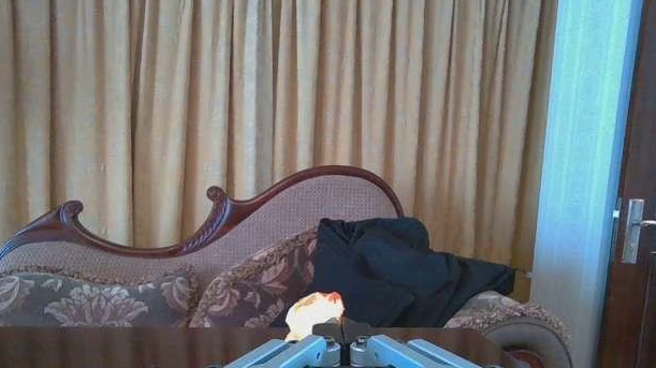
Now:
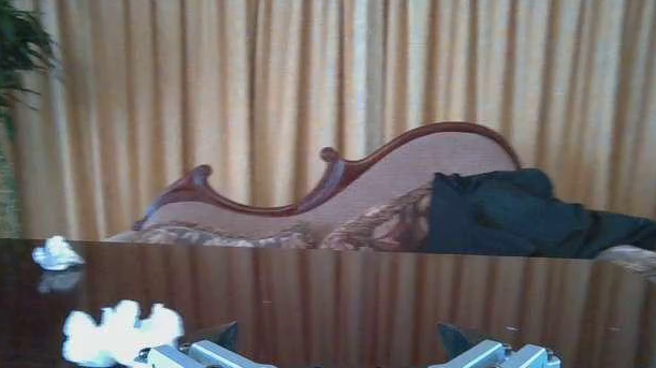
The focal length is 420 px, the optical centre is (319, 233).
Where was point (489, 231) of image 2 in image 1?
[371, 281]
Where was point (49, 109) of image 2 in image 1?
out of view
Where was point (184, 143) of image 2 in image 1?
[51, 172]
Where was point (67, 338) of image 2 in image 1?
out of view
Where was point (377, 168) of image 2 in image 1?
[265, 209]
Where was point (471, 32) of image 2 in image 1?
[356, 80]
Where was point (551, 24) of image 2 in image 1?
[424, 79]
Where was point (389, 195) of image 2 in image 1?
[277, 238]
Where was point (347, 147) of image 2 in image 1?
[236, 185]
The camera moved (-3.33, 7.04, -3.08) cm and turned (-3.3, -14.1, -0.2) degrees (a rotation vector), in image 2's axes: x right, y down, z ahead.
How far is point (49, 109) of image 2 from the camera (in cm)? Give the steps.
In image 1: out of view, so can't triangulate
Estimated depth: about 234.7 cm
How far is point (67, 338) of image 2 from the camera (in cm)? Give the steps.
In image 1: out of view, so can't triangulate
Estimated depth: about 33.7 cm
